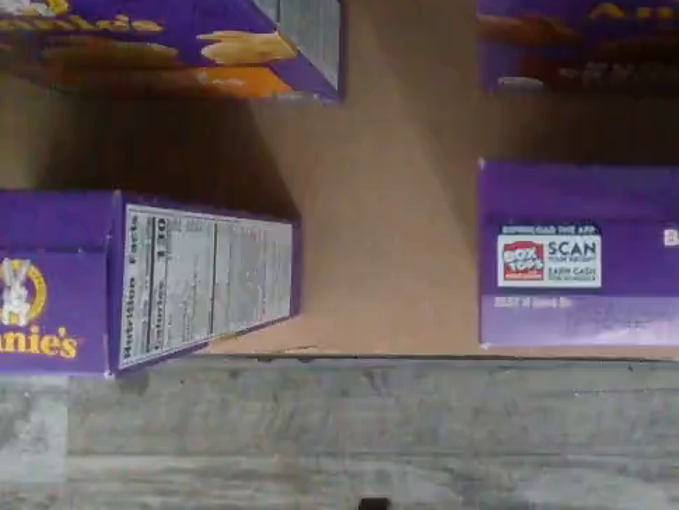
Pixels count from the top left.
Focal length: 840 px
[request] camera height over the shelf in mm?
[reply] about 406 millimeters
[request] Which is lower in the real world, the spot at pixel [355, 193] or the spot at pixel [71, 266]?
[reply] the spot at pixel [355, 193]
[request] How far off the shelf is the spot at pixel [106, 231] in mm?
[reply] about 200 millimeters
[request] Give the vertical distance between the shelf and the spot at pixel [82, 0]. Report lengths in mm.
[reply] about 165 millimeters
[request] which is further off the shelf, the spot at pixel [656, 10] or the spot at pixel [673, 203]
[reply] the spot at pixel [673, 203]
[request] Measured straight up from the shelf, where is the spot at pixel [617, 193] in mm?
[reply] about 202 millimeters
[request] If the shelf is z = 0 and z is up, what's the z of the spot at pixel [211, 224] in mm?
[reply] about 132 millimeters
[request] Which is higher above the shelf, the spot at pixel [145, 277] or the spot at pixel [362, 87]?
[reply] the spot at pixel [145, 277]
